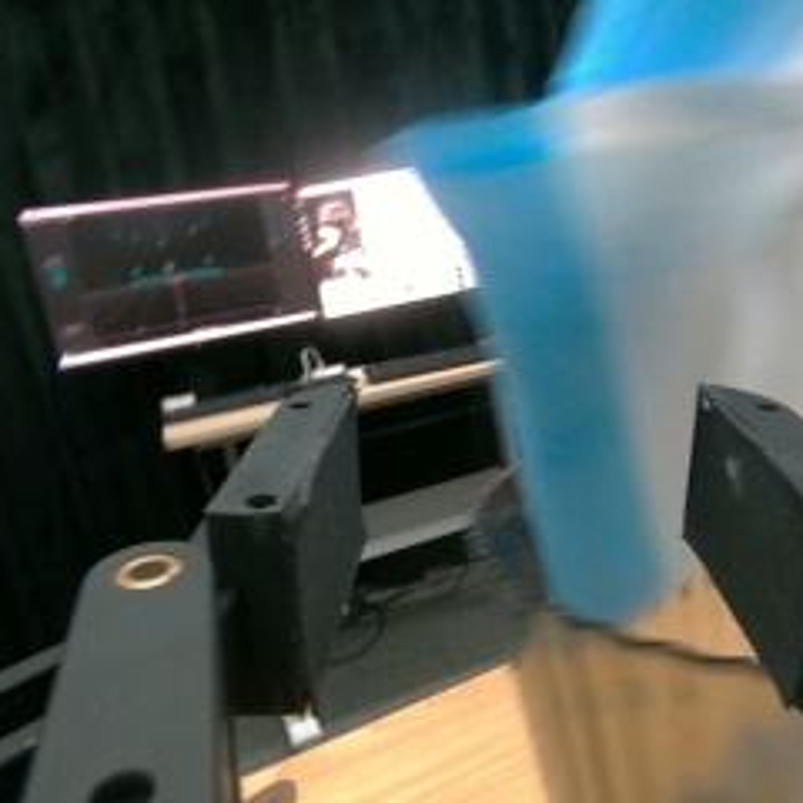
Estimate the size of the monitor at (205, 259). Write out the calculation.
True size ≈ 59.2 cm
Endpoints: (39, 290), (303, 242)
Size in the image = √((303 − 39)² + (290 − 242)²) = 268 px
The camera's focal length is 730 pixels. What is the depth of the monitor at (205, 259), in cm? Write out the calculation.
Depth = focal length × true size / size in the image = 730 × 59.2 / 268 = 161.3 cm
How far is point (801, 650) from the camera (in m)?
0.078
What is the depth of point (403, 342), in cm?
206.5
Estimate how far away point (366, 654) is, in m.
1.870
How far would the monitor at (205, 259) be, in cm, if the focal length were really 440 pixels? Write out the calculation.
Depth = focal length × true size / size in the image = 440 × 59.2 / 268 = 97.2 cm
